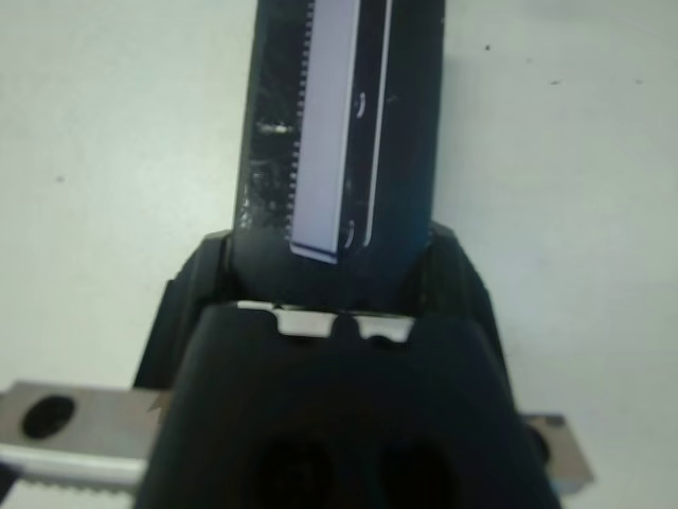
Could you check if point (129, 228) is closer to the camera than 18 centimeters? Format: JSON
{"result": true}
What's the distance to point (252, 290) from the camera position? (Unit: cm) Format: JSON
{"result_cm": 8.5}
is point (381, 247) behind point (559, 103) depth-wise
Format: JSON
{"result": false}
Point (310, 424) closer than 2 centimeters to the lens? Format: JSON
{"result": false}
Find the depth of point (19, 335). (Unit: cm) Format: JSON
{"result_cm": 13.4}
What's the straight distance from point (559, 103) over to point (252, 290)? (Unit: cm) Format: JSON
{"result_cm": 14.3}
